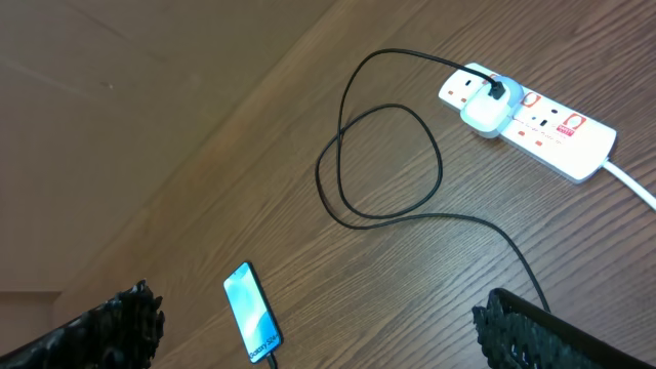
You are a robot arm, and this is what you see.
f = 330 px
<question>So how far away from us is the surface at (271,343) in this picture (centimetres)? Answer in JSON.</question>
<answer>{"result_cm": 54}</answer>
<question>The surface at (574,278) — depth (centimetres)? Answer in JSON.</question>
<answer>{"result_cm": 36}</answer>
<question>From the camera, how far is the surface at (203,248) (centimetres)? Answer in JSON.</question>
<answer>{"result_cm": 69}</answer>
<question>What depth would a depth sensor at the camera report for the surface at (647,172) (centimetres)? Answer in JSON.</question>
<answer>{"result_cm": 34}</answer>
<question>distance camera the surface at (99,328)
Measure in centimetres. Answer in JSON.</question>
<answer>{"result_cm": 7}</answer>
